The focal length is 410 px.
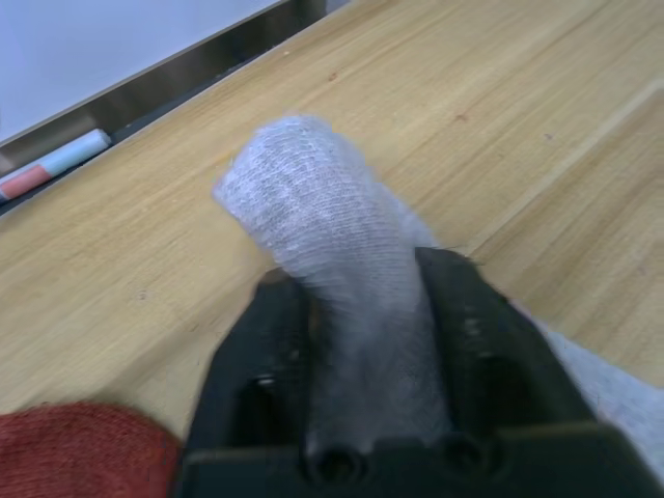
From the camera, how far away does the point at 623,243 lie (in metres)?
0.110

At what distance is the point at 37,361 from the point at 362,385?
0.085 meters

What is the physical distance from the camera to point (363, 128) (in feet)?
0.426

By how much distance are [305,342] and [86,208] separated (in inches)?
3.55

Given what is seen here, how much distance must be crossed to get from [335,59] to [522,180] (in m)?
0.078

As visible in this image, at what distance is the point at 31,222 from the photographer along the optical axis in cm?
12.2

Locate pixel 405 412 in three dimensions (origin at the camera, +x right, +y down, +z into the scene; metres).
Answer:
(0.014, 0.033, 0.081)

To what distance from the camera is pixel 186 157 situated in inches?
5.04

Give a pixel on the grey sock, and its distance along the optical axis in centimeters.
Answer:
(311, 206), 8.8 centimeters

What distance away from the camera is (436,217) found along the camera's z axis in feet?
0.363

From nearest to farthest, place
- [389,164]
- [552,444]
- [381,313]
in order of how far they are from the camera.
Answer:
[552,444]
[381,313]
[389,164]

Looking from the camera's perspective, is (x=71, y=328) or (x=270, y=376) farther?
(x=71, y=328)

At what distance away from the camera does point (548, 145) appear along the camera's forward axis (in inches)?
5.00

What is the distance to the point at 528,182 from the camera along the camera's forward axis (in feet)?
0.396

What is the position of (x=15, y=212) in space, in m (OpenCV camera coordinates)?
(-0.100, -0.010, 0.124)

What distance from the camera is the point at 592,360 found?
9.5cm

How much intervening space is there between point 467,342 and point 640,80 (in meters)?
0.127

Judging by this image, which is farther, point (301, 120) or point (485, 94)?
point (485, 94)
